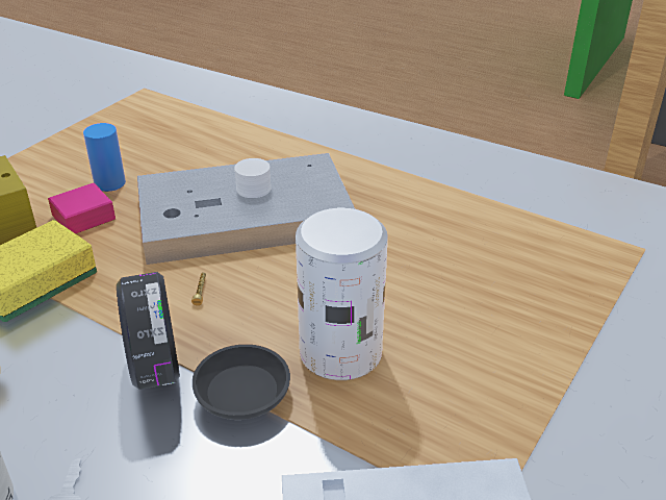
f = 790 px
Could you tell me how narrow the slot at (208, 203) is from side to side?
Roughly 0.013 meters.
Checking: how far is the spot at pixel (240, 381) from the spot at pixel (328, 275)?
Roughly 0.122 meters.
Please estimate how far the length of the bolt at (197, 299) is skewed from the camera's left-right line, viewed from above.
Roughly 89°.
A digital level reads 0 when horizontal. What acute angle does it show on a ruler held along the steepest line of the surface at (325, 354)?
Roughly 90°.
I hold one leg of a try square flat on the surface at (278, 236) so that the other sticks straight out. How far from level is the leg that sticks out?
Roughly 0°.
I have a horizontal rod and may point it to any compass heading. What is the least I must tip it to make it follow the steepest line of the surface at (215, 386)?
Roughly 0°.
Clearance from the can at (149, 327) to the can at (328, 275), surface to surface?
Roughly 0.095 meters.
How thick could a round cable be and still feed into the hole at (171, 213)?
Roughly 0.017 meters.
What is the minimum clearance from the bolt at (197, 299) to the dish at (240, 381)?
Roughly 0.075 meters.
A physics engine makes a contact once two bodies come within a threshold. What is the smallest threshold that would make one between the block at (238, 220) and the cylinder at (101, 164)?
Roughly 0.030 meters.
